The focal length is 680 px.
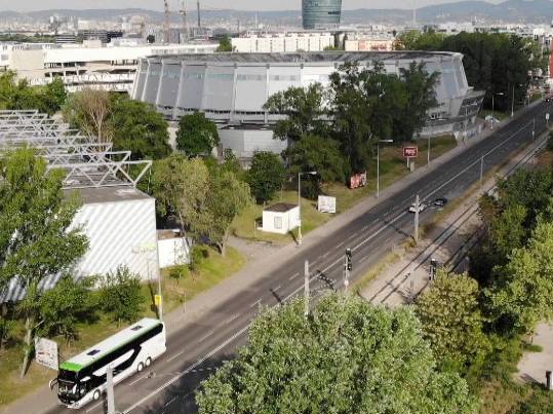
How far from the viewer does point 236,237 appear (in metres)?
70.8

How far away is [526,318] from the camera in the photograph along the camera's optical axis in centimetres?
4217

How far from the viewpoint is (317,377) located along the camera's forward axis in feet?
81.6

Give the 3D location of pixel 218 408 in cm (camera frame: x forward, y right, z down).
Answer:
(2503, -215, 739)

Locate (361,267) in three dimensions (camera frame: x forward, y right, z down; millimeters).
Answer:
(61844, 7760, 5518)

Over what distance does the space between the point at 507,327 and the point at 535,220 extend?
15.0 meters

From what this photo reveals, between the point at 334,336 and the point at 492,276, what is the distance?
77.2 ft

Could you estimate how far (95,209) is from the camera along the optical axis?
53334 mm

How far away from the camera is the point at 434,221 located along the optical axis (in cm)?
7538

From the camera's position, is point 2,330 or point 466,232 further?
point 466,232

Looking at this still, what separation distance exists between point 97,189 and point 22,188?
69.6ft

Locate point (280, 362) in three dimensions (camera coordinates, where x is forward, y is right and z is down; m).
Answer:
(25.97, 0.16, 5.91)

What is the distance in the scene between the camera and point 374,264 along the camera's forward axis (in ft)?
205

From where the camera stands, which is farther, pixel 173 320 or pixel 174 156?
pixel 174 156

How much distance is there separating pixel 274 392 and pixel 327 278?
111 feet

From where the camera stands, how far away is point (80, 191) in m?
57.0

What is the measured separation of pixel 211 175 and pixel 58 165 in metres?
17.1

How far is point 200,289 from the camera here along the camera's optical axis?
2252 inches

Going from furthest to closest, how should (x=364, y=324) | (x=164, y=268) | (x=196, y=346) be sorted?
1. (x=164, y=268)
2. (x=196, y=346)
3. (x=364, y=324)

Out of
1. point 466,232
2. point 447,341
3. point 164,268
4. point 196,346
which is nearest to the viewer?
point 447,341

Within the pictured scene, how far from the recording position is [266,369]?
26.0 meters

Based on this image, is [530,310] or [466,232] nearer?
[530,310]

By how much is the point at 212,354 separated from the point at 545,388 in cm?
2089
